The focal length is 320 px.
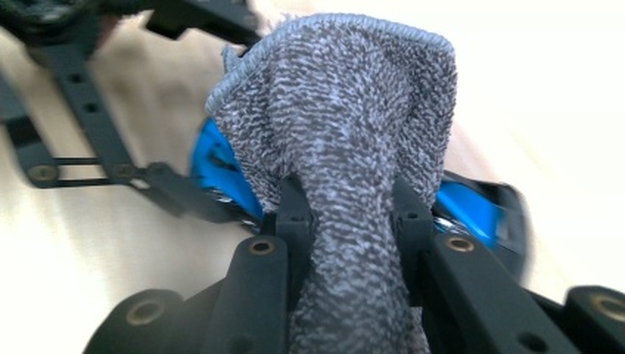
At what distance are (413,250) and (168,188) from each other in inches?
3.78

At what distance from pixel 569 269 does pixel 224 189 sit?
0.553ft

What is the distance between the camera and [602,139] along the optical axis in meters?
0.19

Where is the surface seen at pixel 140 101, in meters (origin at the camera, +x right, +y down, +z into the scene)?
(-0.097, -0.043, 0.181)

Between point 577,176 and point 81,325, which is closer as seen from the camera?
point 81,325

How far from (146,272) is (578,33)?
309 mm

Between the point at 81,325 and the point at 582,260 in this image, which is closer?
the point at 81,325

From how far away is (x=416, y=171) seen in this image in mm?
102

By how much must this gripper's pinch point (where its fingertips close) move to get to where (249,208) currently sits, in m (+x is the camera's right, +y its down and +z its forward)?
(-0.035, 0.007, 0.021)

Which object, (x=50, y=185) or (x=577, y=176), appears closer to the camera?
(x=50, y=185)

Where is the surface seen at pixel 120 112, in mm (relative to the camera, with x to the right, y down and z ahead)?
(-106, -35, 177)

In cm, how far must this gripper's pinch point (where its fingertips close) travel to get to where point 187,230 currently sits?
8.1

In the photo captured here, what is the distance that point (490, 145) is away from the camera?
0.18 metres

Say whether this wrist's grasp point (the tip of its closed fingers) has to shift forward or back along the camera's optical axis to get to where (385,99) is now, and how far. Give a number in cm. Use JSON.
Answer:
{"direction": "back", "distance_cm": 2.0}

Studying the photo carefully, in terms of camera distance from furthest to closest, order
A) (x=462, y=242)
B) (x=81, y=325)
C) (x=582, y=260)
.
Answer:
(x=582, y=260), (x=81, y=325), (x=462, y=242)

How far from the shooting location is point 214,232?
0.15 metres

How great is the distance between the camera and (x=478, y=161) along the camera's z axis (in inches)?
6.96

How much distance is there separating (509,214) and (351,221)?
9.1 centimetres

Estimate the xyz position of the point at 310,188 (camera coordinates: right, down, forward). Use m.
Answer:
(0.000, 0.003, 0.081)

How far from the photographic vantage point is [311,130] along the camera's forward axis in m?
0.08

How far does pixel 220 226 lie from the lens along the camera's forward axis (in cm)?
15.4

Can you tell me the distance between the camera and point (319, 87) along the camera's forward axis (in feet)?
0.28

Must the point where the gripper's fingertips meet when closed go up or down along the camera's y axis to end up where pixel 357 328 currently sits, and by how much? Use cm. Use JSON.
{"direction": "down", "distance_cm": 2.5}

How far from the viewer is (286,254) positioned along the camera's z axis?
66 millimetres

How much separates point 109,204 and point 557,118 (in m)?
0.26

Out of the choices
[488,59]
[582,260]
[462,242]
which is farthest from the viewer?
[488,59]
